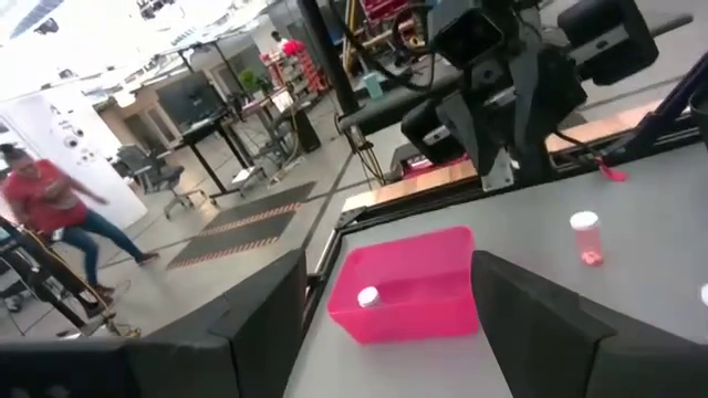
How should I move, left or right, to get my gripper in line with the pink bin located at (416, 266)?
right
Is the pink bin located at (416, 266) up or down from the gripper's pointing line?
down
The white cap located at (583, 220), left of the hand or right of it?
right
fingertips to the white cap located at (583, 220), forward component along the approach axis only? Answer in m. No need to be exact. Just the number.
0.26
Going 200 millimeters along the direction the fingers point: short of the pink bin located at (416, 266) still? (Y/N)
Y
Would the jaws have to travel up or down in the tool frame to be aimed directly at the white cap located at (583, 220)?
down
